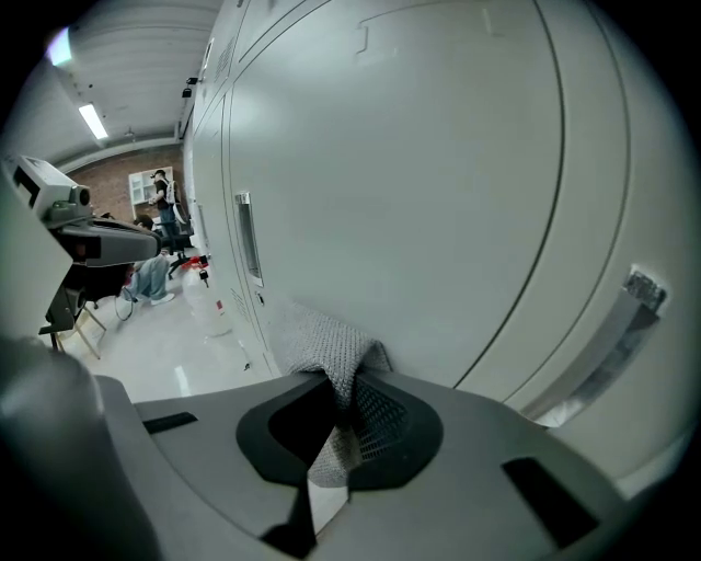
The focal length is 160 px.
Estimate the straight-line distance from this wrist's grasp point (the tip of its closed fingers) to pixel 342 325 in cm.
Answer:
2.3

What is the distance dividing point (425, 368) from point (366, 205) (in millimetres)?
104

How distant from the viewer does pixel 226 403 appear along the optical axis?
4.9 cm

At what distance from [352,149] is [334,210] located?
0.034 meters

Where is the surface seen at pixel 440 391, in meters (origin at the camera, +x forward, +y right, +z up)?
(0.061, 0.043, -0.051)

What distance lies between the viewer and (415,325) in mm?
87

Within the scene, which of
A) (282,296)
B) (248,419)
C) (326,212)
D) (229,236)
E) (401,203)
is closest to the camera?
(248,419)

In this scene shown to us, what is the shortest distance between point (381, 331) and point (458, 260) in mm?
63

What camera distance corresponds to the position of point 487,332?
6.4cm

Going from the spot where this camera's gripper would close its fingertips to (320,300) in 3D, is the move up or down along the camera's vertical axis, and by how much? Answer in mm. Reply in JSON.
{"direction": "up", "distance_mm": 38}

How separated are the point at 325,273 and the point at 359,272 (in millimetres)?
28

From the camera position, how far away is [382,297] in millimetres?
94

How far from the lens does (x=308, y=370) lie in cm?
9.6

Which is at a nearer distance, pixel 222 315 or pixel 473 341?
pixel 473 341

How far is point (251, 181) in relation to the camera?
13.0 centimetres

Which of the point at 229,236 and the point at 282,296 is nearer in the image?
the point at 282,296

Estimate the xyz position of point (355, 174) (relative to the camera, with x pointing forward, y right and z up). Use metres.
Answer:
(0.075, 0.004, 0.054)

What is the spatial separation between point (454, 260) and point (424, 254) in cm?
1.3

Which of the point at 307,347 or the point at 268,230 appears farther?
the point at 268,230

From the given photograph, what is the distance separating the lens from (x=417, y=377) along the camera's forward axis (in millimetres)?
100

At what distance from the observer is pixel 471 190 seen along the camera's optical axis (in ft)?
0.164

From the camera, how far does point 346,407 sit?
8.4 centimetres

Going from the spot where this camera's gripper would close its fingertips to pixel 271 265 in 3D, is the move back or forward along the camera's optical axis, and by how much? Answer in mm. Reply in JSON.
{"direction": "forward", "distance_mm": 50}

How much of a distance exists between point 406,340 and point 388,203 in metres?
0.078

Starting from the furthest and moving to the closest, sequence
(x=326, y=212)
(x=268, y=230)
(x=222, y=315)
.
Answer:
(x=222, y=315) > (x=268, y=230) > (x=326, y=212)

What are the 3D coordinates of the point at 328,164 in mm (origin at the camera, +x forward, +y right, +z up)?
(81, -11, 65)

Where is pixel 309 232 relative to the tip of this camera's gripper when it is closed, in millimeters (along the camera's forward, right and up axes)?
(2, -19, 86)
